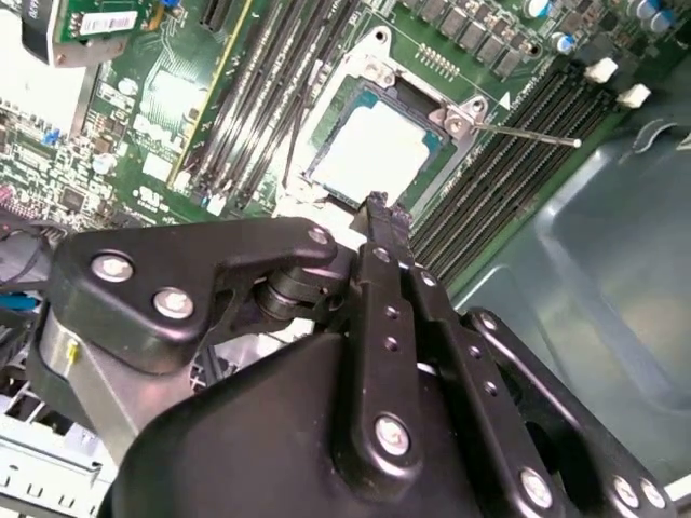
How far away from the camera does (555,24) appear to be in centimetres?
18.4

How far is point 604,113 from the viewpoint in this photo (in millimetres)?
200

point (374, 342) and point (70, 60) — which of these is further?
point (70, 60)

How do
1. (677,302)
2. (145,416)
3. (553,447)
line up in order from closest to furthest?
(145,416), (553,447), (677,302)

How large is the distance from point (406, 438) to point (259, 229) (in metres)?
0.060

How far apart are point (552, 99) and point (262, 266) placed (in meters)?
0.172

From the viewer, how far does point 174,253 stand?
8.1 cm

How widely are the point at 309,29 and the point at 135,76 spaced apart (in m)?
0.088

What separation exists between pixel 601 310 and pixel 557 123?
0.302 ft

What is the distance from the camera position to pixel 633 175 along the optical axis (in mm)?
188

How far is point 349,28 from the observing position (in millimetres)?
188

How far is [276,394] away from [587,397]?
13.3 centimetres

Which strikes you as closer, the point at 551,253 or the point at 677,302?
the point at 677,302

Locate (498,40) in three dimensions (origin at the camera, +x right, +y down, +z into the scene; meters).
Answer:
(0.067, -0.094, 0.185)

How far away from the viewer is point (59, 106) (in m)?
0.206

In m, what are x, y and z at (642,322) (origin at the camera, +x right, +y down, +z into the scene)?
(0.105, 0.023, 0.149)

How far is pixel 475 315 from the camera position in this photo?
0.120 meters

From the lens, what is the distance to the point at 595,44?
180mm

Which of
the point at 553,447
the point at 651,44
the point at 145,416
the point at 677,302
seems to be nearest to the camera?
the point at 145,416

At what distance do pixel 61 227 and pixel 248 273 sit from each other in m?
0.215

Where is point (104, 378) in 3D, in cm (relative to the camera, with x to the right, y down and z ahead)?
(-3.6, 1.9, 6.5)

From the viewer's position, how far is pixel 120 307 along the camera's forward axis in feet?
0.211

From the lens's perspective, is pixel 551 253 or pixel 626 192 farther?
pixel 551 253
